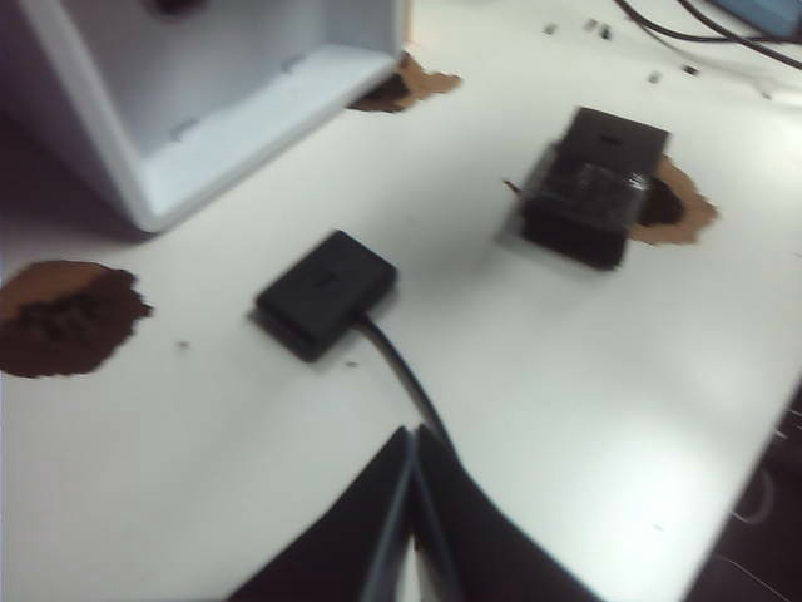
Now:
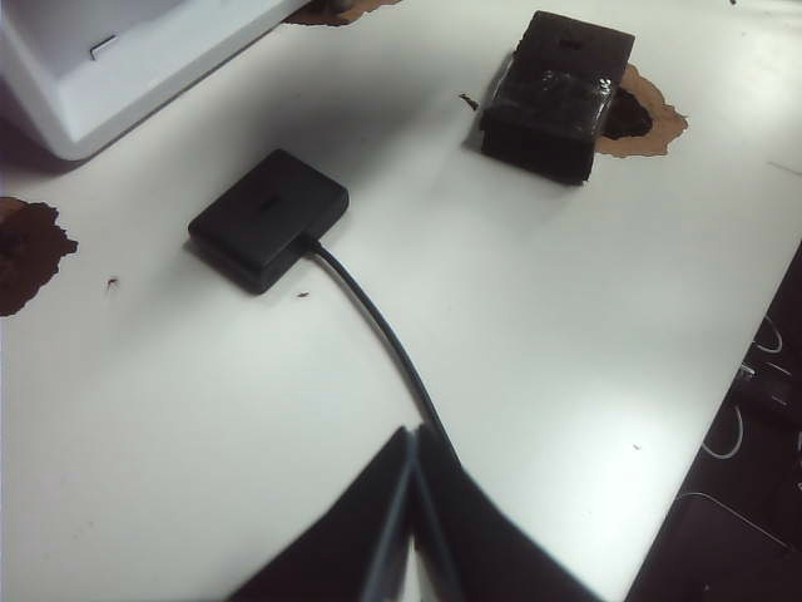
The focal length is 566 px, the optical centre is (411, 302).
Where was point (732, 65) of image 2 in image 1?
[762, 158]
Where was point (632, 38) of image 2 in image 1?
[667, 134]
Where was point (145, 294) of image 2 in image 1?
[212, 358]
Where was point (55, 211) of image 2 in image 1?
[134, 277]
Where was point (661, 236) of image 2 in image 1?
[690, 323]
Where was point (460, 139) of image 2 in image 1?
[504, 222]
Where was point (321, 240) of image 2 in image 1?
[371, 314]
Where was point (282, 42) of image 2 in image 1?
[343, 128]
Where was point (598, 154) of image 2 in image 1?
[631, 241]
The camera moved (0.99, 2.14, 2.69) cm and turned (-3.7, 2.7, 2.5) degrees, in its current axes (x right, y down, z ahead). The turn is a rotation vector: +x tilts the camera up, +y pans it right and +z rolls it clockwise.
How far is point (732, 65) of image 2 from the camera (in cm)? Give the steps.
Same point in image 1: (762, 158)
Lens distortion: small
Without the rotation = (762, 158) rotated by (3.7, -2.7, -2.5) degrees = (725, 108)
Parallax in y = 108 - 65 = 43 px
Pixels from centre = 108 - 302 = -194 px
Depth = (focal length × move down - pixels from centre × move ahead) / parallax = (566 × 2.14 - (-194) × 2.69) / 43 = (1211.24 - (-521.86)) / 43 = 1733.1 / 43 = 40.3 cm
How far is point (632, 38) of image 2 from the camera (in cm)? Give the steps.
Same point in image 1: (667, 134)
Lens distortion: small
Without the rotation = (667, 134) rotated by (3.7, -2.7, -2.5) degrees = (632, 87)
Parallax in y = 87 - 38 = 49 px
Pixels from centre = 87 - 302 = -215 px
Depth = (focal length × move down - pixels from centre × move ahead) / parallax = (566 × 2.14 - (-215) × 2.69) / 49 = (1211.24 - (-578.35)) / 49 = 1789.59 / 49 = 36.5 cm
